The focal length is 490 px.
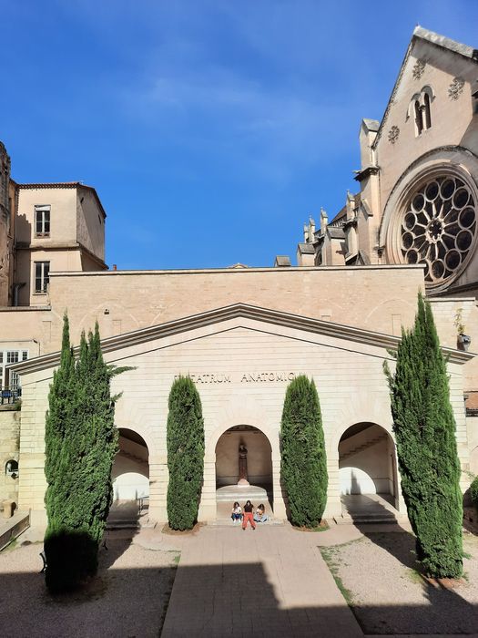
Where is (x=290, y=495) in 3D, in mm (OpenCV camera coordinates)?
(1778, 6036, 16953)

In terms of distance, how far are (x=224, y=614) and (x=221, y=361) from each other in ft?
29.5

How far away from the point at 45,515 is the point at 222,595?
8.46m

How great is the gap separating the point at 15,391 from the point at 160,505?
8.68 metres

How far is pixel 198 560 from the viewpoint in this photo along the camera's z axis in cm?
1441

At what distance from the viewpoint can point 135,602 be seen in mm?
11867

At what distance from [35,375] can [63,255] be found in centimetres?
1314

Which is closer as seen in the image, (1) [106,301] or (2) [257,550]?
(2) [257,550]

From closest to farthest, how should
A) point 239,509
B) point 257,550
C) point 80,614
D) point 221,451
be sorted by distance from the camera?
point 80,614, point 257,550, point 239,509, point 221,451

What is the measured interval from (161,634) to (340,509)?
9104 millimetres

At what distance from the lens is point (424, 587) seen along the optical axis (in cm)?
1234

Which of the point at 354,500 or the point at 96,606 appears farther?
the point at 354,500

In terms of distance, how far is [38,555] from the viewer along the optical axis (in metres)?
15.0

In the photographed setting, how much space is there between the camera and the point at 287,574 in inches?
520

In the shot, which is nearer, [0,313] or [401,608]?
[401,608]

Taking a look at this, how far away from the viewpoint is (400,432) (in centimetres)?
1316

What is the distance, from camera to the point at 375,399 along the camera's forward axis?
18297 mm

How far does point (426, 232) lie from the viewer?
1139 inches

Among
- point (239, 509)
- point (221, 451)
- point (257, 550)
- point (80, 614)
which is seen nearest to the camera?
point (80, 614)

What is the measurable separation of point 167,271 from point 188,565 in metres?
14.8

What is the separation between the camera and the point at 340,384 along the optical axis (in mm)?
18406

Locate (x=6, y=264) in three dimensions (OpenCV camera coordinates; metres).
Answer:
(-13.06, -3.05, 27.83)

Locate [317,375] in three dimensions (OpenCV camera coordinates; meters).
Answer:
(2.93, 2.13, 18.52)
